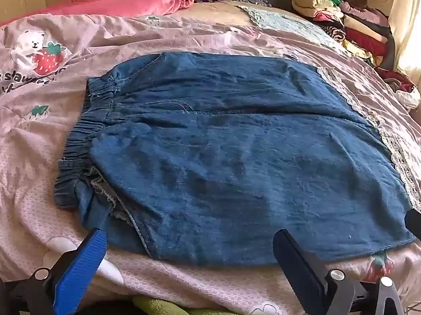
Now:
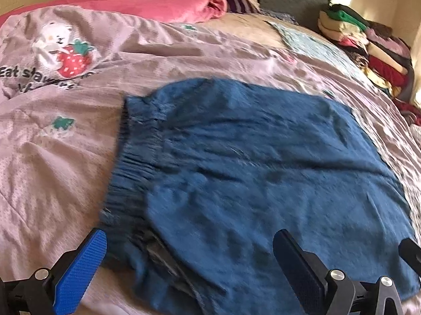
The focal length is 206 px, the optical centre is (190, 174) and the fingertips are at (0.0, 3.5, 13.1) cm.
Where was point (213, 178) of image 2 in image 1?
[156, 126]
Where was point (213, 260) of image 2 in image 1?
[147, 186]
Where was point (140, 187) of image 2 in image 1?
[90, 137]
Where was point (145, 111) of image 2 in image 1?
[103, 87]
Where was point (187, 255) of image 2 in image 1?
[122, 183]
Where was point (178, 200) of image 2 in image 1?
[121, 144]
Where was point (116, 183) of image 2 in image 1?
[72, 137]
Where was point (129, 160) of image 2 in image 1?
[85, 121]
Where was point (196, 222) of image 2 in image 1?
[133, 157]
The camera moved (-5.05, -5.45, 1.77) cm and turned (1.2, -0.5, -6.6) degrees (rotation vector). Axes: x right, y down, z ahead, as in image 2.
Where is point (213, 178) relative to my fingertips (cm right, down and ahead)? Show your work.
In image 1: (156, 126)
Lens distortion: small
With the camera's turn undone = (156, 126) rotated by (-1.2, 0.5, 6.6) degrees = (163, 127)
Shift in y = 127 - 178 = -51 px
Pixels from centre = 127 - 174 = -47 px
Depth = (focal length * move down - pixels from centre * move ahead) / shift = (206 * (-5.45) - (-47) * 1.77) / (-51) = (-1122.7 - (-83.19)) / (-51) = -1039.51 / (-51) = 20.4 cm
Right of the camera = (x - centre x) * depth / focal length = (213 - 190) * 20.4 / 206 = 2.3 cm
Down from the camera = (y - centre y) * depth / focal length = (178 - 174) * 20.4 / 206 = 0.4 cm
From the fingertips = (right, down, depth) - fingertips = (2.3, 0.4, 20.4) - (0.0, 3.5, 13.1) = (2.3, -3.1, 7.3) cm
Would the fingertips close on that exact spot? no
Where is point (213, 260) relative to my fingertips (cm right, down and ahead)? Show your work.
In image 1: (147, 186)
Lens distortion: small
With the camera's turn undone = (147, 186) rotated by (-1.2, 0.5, 6.6) degrees = (147, 185)
Shift in y = 185 - 260 = -75 px
Pixels from centre = 185 - 174 = 11 px
Depth = (focal length * move down - pixels from centre * move ahead) / shift = (206 * (-5.45) - 11 * 1.77) / (-75) = (-1122.7 - 19.47) / (-75) = -1142.17 / (-75) = 15.2 cm
Right of the camera: about 1.8 cm
Down from the camera: about 6.8 cm
From the fingertips = (right, down, depth) - fingertips = (1.8, 6.8, 15.2) - (0.0, 3.5, 13.1) = (1.8, 3.3, 2.1) cm
Would the fingertips close on that exact spot? no
